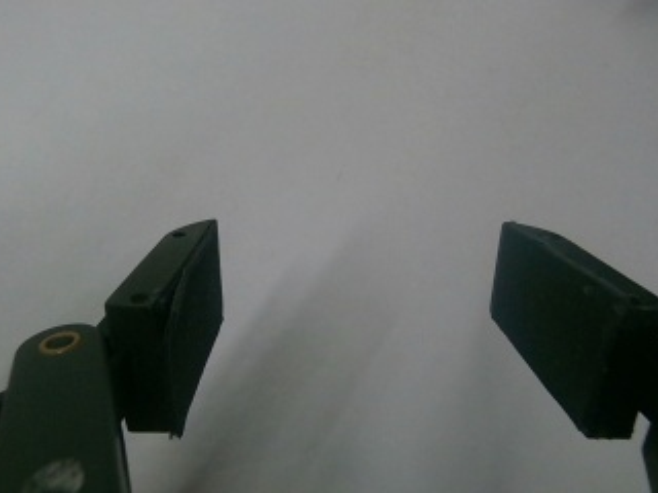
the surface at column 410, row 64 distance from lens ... 20 cm
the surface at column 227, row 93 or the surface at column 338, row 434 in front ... The surface at column 338, row 434
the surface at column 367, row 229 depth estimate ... 15 cm
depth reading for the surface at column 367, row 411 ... 13 cm
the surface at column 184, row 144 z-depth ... 16 cm
